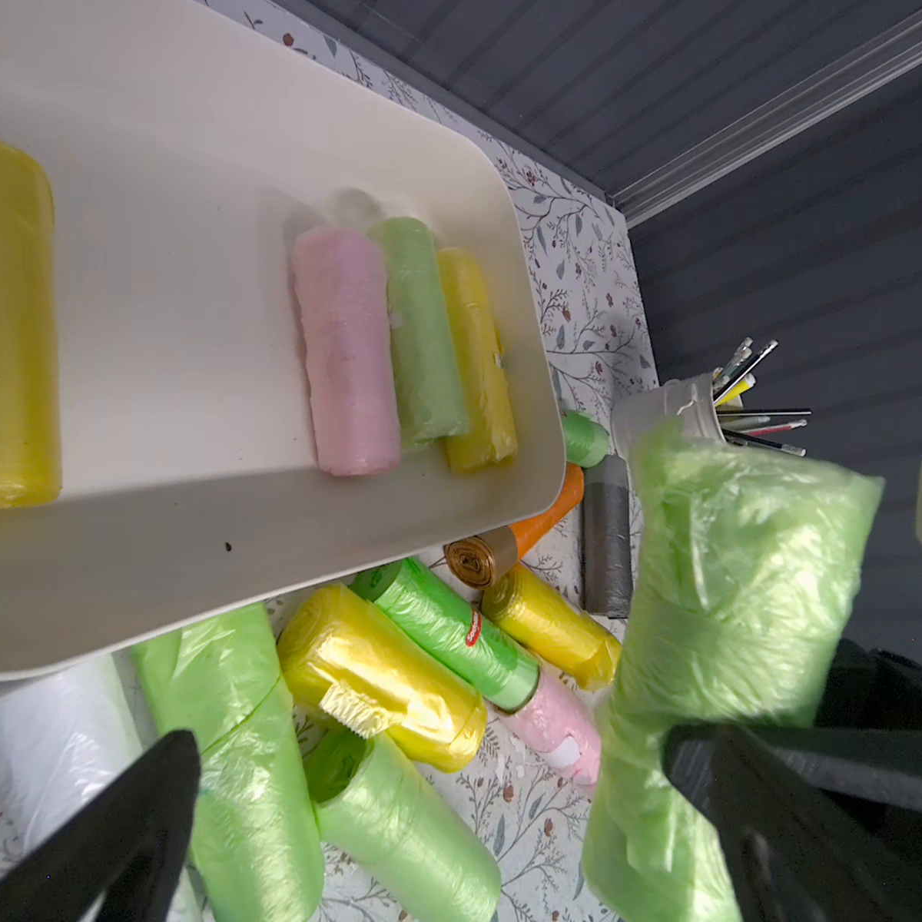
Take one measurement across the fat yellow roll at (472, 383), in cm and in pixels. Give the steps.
Real size ~ 15.2 cm
Endpoints: (453, 248), (484, 466)
Size in the image = sqrt((484 - 453)**2 + (466 - 248)**2) = 220 px
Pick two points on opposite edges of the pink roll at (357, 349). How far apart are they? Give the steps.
Real size ~ 4.9 cm
Endpoints: (306, 355), (389, 346)
Size in the image = sqrt((389 - 306)**2 + (355 - 346)**2) = 83 px
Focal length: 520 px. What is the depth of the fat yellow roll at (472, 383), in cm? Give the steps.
Depth = focal length * real size / size in the image = 520 * 15.2 / 220 = 35.9 cm
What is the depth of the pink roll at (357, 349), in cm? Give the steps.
Depth = focal length * real size / size in the image = 520 * 4.9 / 83 = 30.7 cm
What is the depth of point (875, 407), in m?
0.589
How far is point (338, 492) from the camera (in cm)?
32.5
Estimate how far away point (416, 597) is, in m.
0.306
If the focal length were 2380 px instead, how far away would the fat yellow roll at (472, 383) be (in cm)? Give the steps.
Depth = focal length * real size / size in the image = 2380 * 15.2 / 220 = 164.4 cm
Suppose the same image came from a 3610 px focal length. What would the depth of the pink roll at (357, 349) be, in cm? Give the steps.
Depth = focal length * real size / size in the image = 3610 * 4.9 / 83 = 213.1 cm
